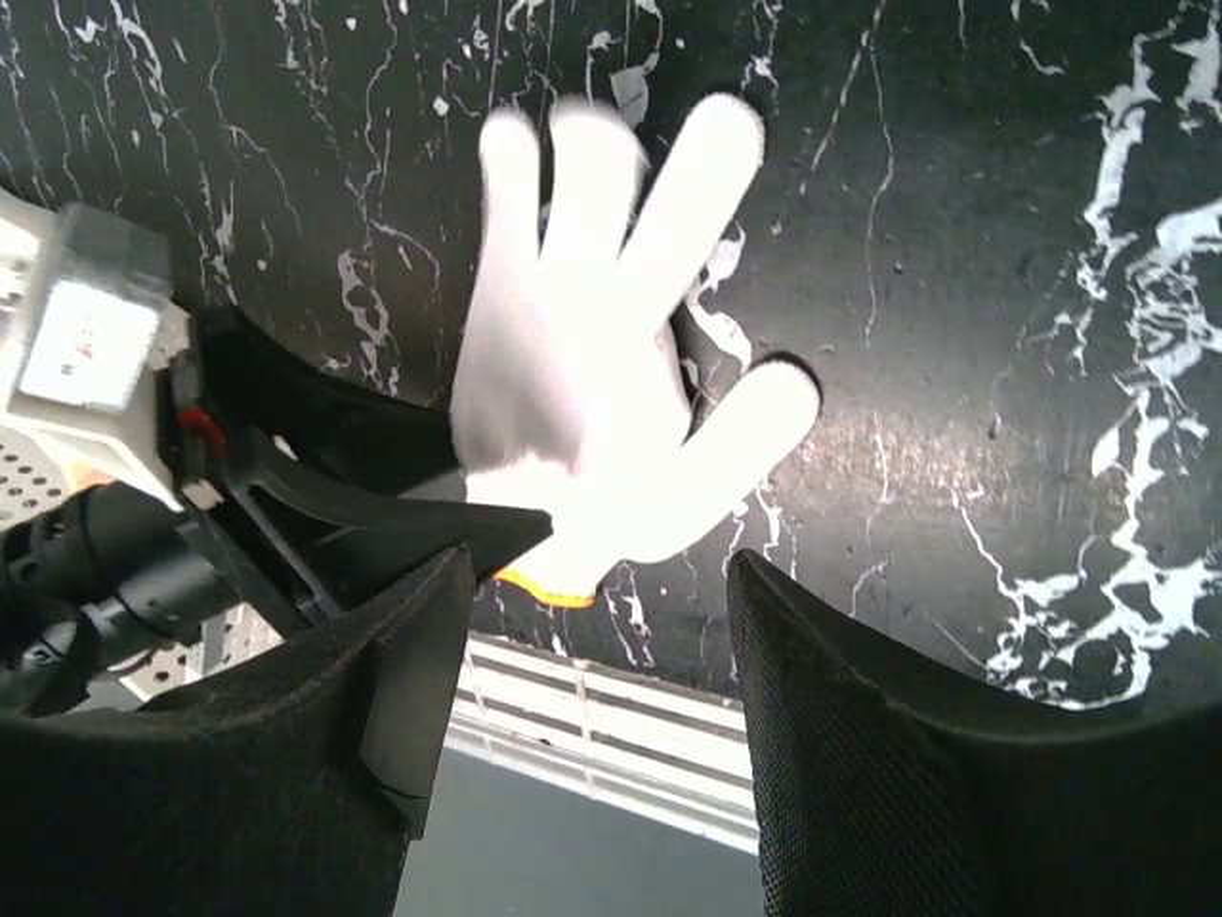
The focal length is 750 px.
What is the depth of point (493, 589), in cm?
38.6
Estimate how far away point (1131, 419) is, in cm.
22.5
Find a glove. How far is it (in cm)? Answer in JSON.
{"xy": [569, 409], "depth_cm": 29.8}
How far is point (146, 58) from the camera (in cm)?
34.2
